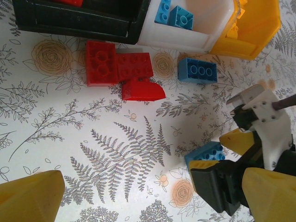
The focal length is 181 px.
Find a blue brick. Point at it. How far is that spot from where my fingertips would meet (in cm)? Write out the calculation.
Where the fingertips would meet: pixel (153, 177), depth ~ 9.4 cm
Blue brick: pixel (197, 70), depth ~ 27.6 cm
Ahead = object depth - fingertip depth = 27.6 - 9.4 = 18.2 cm
Right of the fingertips ~ 7.2 cm
Down from the fingertips ~ -9.7 cm
Distance = sqrt(ahead**2 + right**2 + down**2) = sqrt(18.2**2 + 7.2**2 + (-9.7)**2) = 21.8 cm
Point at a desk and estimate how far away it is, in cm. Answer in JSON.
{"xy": [92, 138], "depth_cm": 21.4}
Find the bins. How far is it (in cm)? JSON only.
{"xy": [185, 41], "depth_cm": 24.6}
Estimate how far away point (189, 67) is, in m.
0.269
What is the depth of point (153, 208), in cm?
24.7
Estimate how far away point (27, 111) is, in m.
0.185
